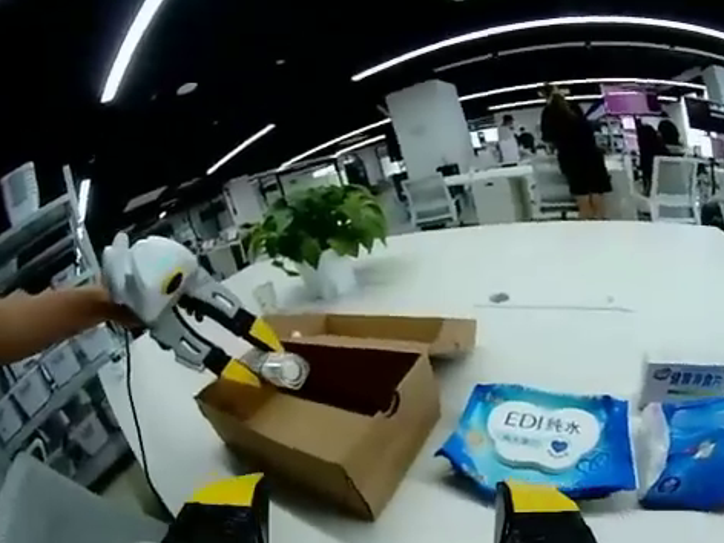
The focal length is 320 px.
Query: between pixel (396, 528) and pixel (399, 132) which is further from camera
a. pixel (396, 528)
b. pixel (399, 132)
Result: b.
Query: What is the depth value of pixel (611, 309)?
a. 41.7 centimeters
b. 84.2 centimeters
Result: a.
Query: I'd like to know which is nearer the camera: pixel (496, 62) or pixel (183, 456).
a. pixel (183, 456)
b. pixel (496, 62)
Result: a.
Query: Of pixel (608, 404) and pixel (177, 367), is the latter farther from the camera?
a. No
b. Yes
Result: b.
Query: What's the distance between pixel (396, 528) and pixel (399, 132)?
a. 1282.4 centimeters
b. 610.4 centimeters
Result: b.
